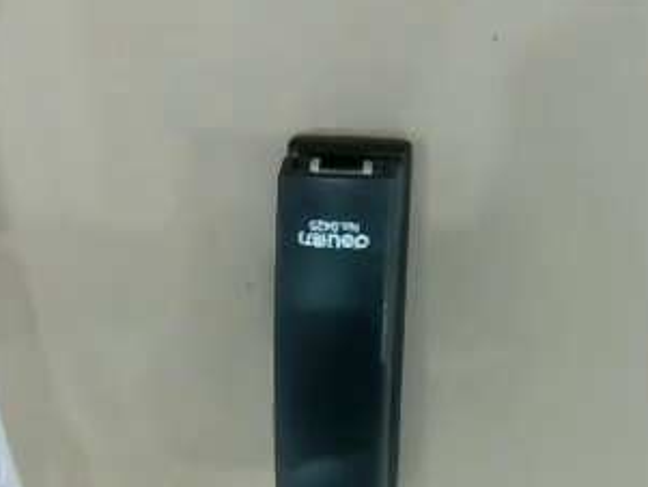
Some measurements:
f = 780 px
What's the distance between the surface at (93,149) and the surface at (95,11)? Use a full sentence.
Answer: The distance separating the surface at (93,149) and the surface at (95,11) is roughly 3.9 centimetres.
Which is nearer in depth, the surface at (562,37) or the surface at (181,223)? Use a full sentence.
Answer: In the depth comparison of the surface at (562,37) and the surface at (181,223), the closer one is the surface at (562,37).
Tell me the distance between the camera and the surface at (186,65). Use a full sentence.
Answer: Seen from the camera, the surface at (186,65) lies at a depth of 20.5 centimetres.
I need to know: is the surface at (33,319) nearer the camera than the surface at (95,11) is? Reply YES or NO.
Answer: NO
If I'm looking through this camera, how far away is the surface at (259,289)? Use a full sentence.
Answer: From the lens, the surface at (259,289) is about 22.7 centimetres away.
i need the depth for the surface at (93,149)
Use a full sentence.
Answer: Relative to the camera, the surface at (93,149) sits at a depth of 21.8 centimetres.
